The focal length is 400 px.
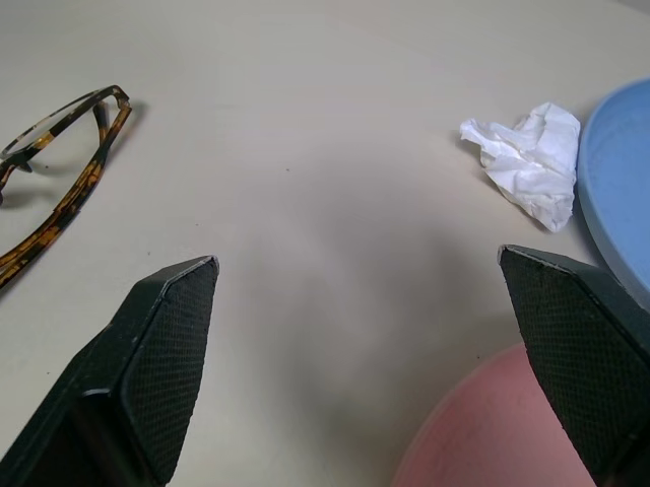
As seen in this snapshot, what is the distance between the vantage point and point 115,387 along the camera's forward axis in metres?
0.056

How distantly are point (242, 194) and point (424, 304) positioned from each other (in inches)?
3.90

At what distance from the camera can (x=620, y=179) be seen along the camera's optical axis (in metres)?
0.210

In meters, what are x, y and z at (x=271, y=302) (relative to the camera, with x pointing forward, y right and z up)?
(0.163, -0.019, -0.024)

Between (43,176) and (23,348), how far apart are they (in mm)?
84

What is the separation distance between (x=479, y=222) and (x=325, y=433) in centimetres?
12.2

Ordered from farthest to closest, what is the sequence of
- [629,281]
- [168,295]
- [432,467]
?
[629,281]
[432,467]
[168,295]

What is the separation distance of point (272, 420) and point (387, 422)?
0.134 ft

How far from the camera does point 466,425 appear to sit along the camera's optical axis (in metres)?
0.131

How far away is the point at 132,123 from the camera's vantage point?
0.211m

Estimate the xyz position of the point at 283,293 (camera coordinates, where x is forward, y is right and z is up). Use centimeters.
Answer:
(16.6, -1.5, -2.1)

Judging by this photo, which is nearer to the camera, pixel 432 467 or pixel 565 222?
pixel 432 467

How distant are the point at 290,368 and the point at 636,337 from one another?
0.112m

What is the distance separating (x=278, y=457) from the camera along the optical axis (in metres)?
0.134

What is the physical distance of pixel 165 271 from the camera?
0.085 m

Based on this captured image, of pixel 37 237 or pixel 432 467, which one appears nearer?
pixel 432 467

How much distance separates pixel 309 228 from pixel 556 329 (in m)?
0.123

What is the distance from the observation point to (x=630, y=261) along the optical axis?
0.183m

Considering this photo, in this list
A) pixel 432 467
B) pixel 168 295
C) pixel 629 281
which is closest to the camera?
pixel 168 295

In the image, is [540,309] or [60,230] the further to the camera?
[60,230]

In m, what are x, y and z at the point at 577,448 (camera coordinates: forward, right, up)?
(0.071, 0.046, -0.037)

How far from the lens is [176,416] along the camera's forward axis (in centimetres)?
7.2

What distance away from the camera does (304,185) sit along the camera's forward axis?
0.201 metres
